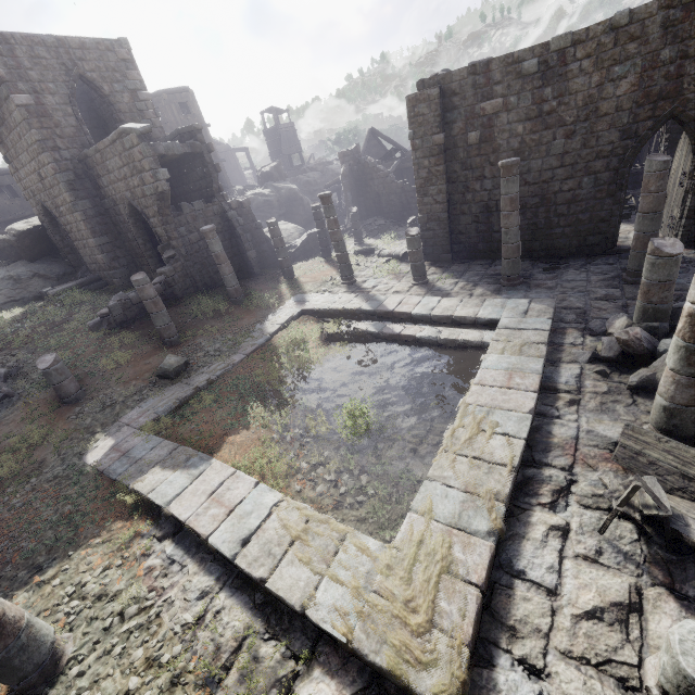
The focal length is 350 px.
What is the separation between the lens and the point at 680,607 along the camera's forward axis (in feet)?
12.8

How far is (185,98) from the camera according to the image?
98.3ft

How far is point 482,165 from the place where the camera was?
13.3m

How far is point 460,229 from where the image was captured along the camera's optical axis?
15.0 meters

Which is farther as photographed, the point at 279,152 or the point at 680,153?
the point at 279,152

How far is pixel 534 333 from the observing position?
8.61 meters

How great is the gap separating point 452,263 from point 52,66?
63.4 feet

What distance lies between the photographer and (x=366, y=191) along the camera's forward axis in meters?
26.3

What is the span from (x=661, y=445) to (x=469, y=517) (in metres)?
2.97

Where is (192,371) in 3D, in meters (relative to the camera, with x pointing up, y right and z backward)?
(-0.79, -5.02, -11.28)

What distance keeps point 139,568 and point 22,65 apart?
20.1m

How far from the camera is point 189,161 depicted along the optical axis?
1666cm

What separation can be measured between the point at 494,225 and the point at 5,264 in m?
26.8

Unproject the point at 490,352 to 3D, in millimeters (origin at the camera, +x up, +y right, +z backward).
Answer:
(-117, 3422, -8328)

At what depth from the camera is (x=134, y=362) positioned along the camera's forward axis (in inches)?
469

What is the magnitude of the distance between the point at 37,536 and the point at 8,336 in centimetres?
1108

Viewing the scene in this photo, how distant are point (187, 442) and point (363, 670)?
20.1 ft

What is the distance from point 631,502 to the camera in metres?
4.44

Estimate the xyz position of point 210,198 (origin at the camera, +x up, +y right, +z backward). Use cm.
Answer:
(740, -681, -1722)

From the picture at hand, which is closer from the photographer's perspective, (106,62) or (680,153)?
(680,153)

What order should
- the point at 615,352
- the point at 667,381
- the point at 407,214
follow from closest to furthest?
the point at 667,381 → the point at 615,352 → the point at 407,214

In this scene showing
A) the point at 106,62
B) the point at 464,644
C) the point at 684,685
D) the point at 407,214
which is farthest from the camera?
the point at 407,214

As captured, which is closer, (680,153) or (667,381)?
(667,381)
